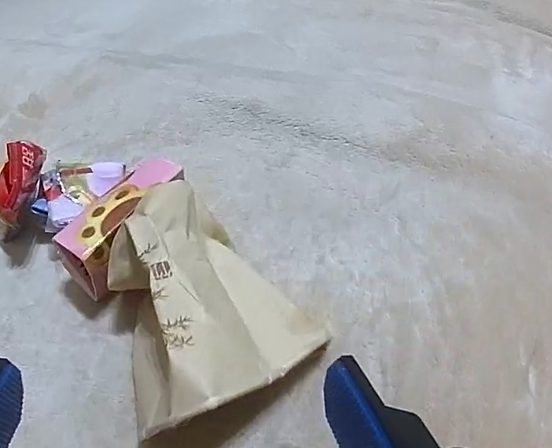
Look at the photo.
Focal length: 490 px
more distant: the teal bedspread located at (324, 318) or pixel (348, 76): Can't see any teal bedspread
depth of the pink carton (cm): 18.4
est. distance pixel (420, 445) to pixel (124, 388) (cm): 13.0
